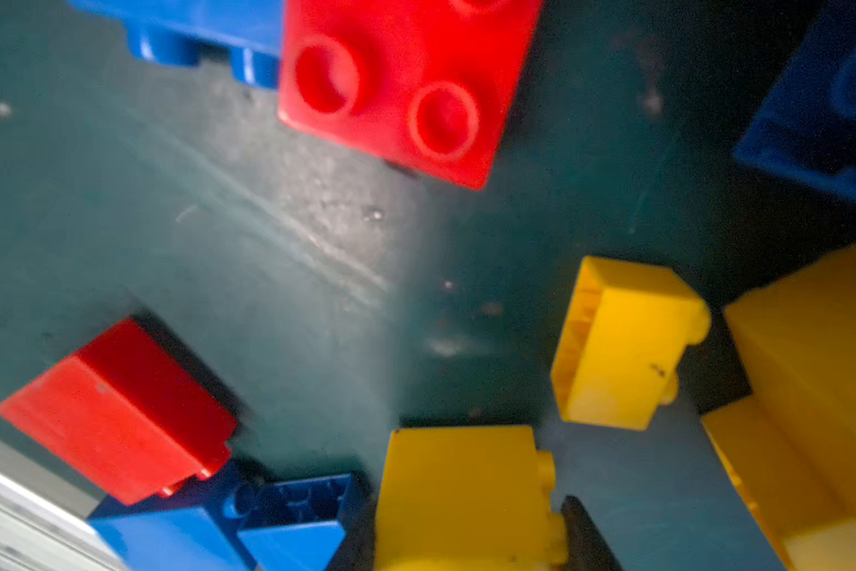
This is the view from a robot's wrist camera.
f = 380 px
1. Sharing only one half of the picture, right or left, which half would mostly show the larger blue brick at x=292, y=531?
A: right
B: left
B
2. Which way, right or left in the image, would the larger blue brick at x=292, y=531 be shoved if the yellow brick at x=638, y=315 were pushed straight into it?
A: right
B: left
B
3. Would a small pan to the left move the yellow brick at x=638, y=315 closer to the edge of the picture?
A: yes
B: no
A
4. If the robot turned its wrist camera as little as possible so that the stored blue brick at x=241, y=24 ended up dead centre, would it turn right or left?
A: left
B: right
A
